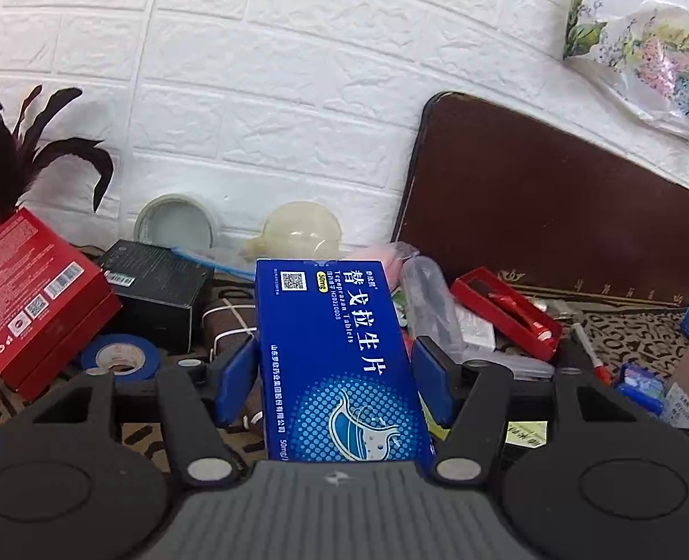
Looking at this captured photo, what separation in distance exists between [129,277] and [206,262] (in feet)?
0.22

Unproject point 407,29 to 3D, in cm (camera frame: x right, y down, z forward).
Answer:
(6.8, -26.0, 39.1)

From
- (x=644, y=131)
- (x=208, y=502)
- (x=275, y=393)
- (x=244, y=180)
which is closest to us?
(x=208, y=502)

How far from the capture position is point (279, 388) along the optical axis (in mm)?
119

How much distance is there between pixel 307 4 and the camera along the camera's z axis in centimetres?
36.1

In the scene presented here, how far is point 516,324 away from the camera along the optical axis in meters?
0.39

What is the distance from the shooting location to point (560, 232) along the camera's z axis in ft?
1.72

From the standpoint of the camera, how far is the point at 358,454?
11.2cm

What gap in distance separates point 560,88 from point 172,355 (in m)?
0.52

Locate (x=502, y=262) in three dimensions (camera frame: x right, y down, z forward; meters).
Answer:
(0.203, -0.021, 0.525)

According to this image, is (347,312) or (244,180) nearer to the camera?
(347,312)

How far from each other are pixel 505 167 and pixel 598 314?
0.27m

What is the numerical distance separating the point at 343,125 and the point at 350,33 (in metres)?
0.10

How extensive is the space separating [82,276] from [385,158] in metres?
0.33

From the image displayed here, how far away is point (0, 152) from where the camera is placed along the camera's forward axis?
0.835 ft

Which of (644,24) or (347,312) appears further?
(644,24)

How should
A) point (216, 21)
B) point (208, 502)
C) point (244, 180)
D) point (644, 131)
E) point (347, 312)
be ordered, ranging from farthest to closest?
point (644, 131) > point (244, 180) > point (216, 21) > point (347, 312) > point (208, 502)

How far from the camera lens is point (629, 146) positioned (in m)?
0.52

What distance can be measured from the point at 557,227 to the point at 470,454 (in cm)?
53.4

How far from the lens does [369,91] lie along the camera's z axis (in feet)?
1.36

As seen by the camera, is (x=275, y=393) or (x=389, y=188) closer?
(x=275, y=393)

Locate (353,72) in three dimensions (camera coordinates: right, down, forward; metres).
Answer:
(0.010, -0.211, 0.402)

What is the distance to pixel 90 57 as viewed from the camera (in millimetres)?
336
